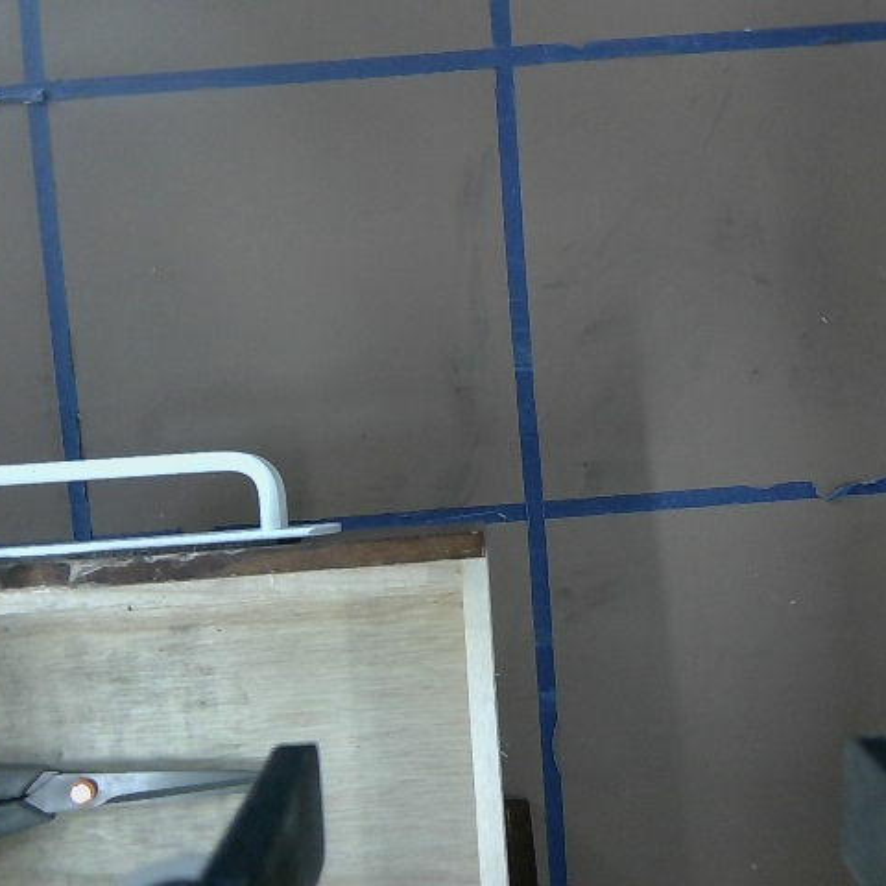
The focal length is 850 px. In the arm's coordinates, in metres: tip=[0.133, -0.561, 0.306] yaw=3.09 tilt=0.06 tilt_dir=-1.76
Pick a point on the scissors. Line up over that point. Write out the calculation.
Scissors: at (47, 796)
Where the gripper would land: (531, 532)
Offset right in the image ≈ -0.203 m
Offset up in the image ≈ -0.088 m
Image right, in the arm's axes = (cos(yaw), sin(yaw)) = (cos(3.09), sin(3.09)) = (-0.999, 0.052)
Image up, in the arm's axes = (-sin(yaw), cos(yaw)) = (-0.052, -0.999)
Move = offset right × image right + offset up × image up = -0.203 × (-0.999, 0.052) + (-0.088) × (-0.052, -0.999) = (0.207, 0.077) m
Goal = tip + move = (0.133, -0.561) + (0.207, 0.077) = (0.340, -0.484) m
Distance to move = √(0.207² + 0.077²) = 0.221 m
Lined up already (within 0.02 m)? 0.221 ≥ 0.02, so no
